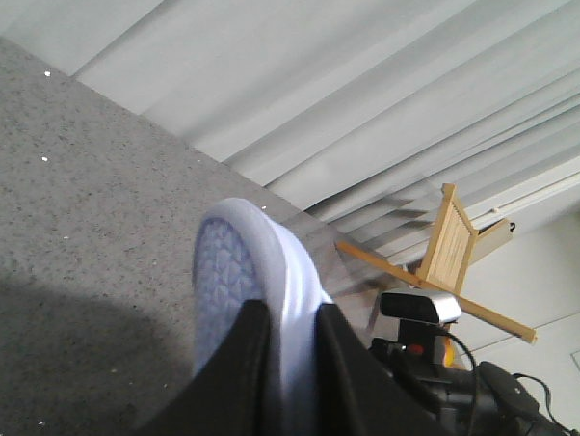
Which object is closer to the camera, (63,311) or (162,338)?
(63,311)

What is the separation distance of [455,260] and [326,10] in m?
0.88

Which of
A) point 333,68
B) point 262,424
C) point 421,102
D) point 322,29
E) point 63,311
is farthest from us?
point 421,102

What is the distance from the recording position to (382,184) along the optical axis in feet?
3.28

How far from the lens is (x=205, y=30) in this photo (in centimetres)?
46.7

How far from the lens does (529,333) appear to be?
1015mm

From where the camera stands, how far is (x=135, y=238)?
44.7cm

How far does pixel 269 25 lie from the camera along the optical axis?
50.7 centimetres

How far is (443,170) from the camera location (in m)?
1.06

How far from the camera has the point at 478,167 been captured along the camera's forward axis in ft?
3.60

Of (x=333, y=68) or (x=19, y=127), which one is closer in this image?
(x=19, y=127)

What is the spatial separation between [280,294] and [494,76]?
2.523 ft

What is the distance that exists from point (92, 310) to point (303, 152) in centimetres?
46.1

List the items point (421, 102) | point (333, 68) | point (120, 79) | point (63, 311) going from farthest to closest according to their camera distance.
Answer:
point (421, 102) > point (333, 68) > point (120, 79) > point (63, 311)

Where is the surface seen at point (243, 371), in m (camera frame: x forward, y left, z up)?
(0.082, 0.008, -0.026)

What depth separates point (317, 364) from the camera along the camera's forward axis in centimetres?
10.1

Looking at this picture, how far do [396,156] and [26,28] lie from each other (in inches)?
25.50

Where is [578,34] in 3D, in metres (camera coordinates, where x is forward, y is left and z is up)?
(0.730, -0.446, 0.284)

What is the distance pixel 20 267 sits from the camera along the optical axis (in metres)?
0.32

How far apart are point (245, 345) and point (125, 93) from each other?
0.48 meters

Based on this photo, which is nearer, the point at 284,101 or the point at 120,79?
the point at 120,79

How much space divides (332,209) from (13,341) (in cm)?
79.9

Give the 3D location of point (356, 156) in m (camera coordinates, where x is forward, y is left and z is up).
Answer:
(0.848, -0.120, 0.110)
